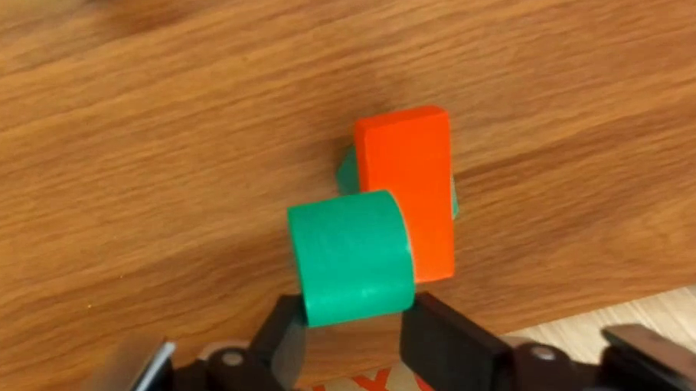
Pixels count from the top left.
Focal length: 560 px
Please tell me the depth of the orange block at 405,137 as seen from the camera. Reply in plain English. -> From the viewpoint of this photo, the orange block at 405,137 is 7.0 inches away.
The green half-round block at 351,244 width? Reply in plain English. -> From the image, the width of the green half-round block at 351,244 is estimated at 1.2 inches.
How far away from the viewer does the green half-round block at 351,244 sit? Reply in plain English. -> The green half-round block at 351,244 has a depth from the camera of 5.9 inches.
